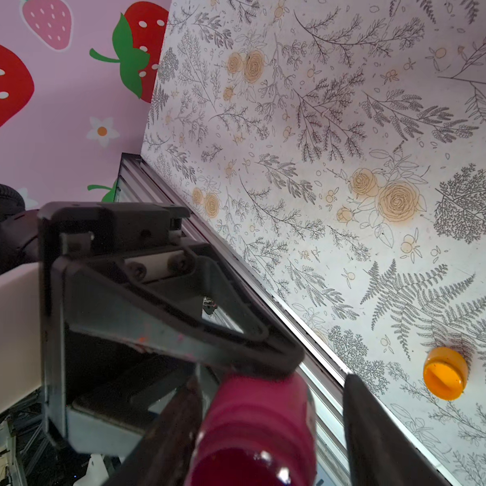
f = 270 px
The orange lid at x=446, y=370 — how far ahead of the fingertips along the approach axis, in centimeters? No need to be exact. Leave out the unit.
10
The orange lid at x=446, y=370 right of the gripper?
yes
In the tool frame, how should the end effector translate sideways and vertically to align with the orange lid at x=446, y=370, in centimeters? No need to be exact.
15 right, 11 down
